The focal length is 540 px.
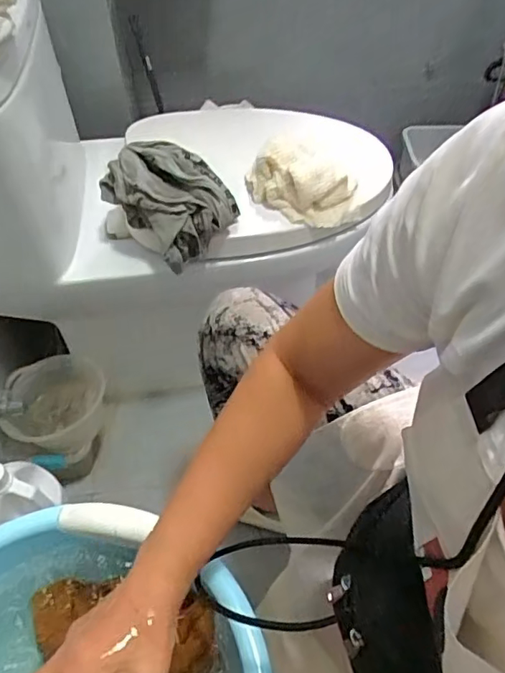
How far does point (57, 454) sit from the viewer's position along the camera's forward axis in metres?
0.943

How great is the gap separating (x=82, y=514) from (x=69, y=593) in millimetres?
81

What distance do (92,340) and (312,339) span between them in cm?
66.4

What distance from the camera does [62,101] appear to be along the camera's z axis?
3.493ft

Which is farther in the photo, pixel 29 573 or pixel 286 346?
pixel 29 573

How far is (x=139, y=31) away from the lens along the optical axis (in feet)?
3.782

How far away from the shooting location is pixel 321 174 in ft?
2.602

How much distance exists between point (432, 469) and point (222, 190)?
529 millimetres

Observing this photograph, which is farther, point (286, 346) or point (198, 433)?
point (198, 433)

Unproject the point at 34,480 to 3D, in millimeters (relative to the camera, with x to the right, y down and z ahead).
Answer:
(-325, 214, 798)

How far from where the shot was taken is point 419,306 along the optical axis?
29.9 cm

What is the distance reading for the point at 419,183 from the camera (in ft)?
0.948

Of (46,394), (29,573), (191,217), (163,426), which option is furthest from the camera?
(163,426)

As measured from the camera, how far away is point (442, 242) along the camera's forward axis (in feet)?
0.889

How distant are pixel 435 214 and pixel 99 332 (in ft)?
2.647

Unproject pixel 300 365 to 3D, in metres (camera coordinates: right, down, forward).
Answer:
(0.038, 0.023, 0.424)

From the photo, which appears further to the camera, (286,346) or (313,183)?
(313,183)

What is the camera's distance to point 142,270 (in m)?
0.812

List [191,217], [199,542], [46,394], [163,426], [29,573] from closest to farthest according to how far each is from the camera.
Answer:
[199,542] → [29,573] → [191,217] → [46,394] → [163,426]

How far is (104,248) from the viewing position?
33.53 inches

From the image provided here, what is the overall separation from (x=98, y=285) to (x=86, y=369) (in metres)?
0.256

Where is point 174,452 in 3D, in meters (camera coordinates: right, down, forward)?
(-0.160, 0.238, 1.103)

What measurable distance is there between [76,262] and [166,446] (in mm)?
443
